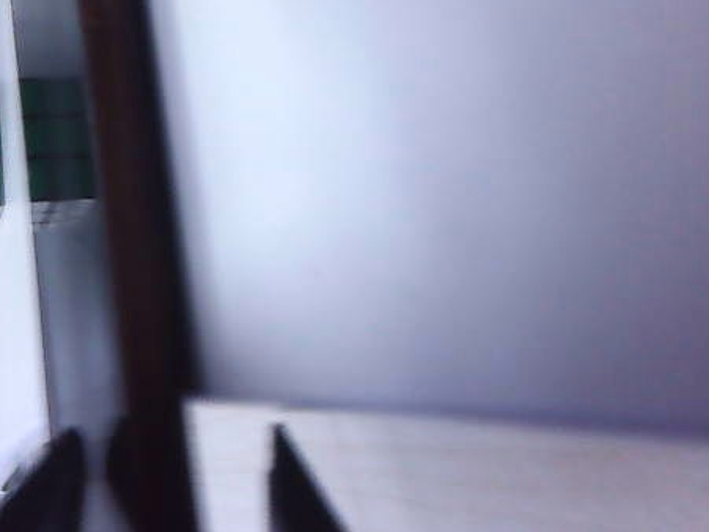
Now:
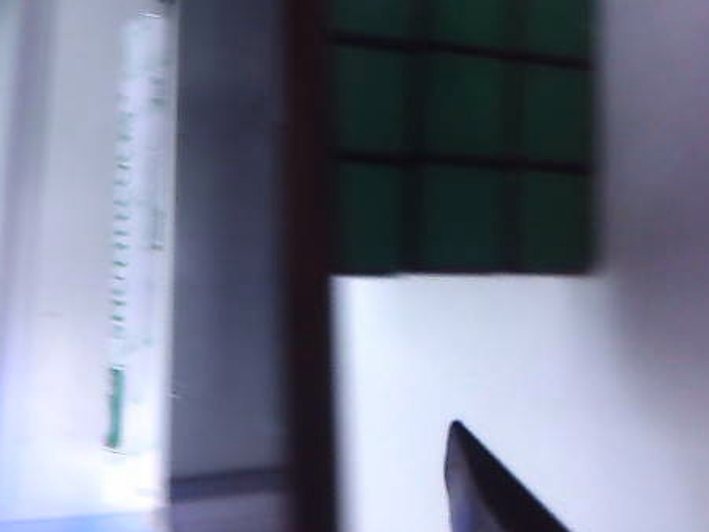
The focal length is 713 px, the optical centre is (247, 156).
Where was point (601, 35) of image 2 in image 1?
[0, 106]
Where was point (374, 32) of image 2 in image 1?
out of view
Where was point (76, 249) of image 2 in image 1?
out of view
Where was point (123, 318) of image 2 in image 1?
out of view
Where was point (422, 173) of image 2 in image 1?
out of view
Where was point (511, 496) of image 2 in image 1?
on the gripper
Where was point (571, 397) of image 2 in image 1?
[10, 265]
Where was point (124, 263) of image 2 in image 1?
out of view
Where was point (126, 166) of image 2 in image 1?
out of view
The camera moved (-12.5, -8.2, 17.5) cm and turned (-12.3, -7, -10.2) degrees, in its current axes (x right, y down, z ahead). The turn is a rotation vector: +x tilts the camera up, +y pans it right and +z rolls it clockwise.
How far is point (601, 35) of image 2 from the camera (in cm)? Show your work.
Match in image 1: (0, 106)
Lens distortion: small
With the camera's turn undone = (0, 106) rotated by (12.3, 7, 10.2) degrees = (112, -84)
Shift in x = 112 - 601 = -489 px
Pixels from centre = 112 - 247 = -135 px
Depth = (focal length * move right - pixels from centre * move ahead) / shift = (713 * (-12.5) - (-135) * 17.5) / (-489) = (-8912.5 - (-2362.5)) / (-489) = -6550 / (-489) = 13.4 cm
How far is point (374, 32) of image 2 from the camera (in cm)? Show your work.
Match in image 1: out of view, so can't triangulate
Depth by eye ~ 11.9 cm
